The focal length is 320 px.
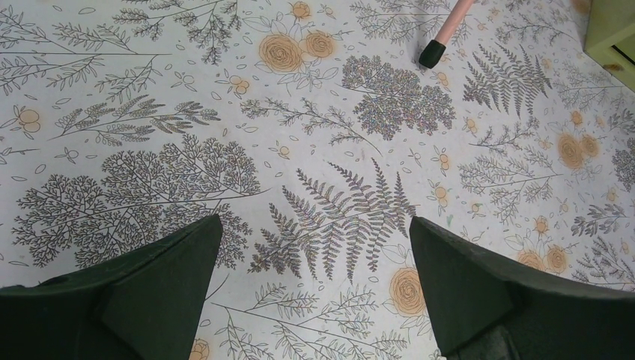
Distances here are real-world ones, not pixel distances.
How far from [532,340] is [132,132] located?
255mm

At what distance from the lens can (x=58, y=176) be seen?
0.694 ft

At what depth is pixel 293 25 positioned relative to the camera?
0.303m

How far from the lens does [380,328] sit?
259mm

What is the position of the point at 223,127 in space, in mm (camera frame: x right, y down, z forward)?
(-76, -45, 256)

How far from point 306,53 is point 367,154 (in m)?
0.110

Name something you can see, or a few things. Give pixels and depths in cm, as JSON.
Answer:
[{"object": "printed cloth", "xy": [314, 112], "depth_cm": 28.7}]

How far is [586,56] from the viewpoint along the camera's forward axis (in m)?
0.458

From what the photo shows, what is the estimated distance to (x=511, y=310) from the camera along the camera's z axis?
7.2cm

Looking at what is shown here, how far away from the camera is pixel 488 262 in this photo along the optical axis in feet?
0.296

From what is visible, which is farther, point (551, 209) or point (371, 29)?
point (551, 209)

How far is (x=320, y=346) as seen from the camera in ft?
0.786

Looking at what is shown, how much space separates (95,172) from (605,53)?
626mm

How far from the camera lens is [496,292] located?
78mm

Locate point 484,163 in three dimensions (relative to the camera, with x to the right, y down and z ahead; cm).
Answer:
(17.6, -2.1, 34.0)

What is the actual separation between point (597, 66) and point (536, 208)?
27.7 cm

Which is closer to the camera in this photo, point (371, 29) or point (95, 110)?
point (95, 110)

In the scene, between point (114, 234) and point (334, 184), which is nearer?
point (114, 234)
